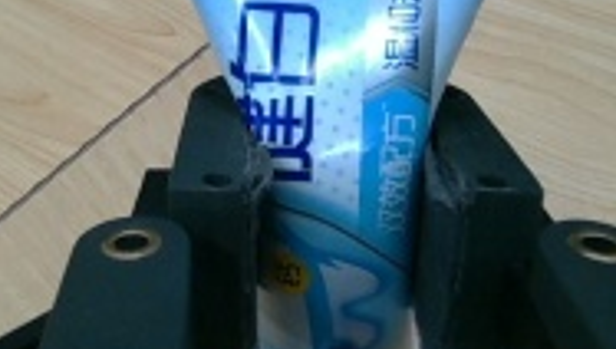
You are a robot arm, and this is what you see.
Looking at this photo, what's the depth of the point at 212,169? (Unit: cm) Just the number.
7.9
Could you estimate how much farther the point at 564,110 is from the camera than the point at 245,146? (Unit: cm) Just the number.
18.5
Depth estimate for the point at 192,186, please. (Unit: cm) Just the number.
7.6
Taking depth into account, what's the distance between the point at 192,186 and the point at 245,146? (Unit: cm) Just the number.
1.1
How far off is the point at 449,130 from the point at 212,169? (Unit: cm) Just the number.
3.0
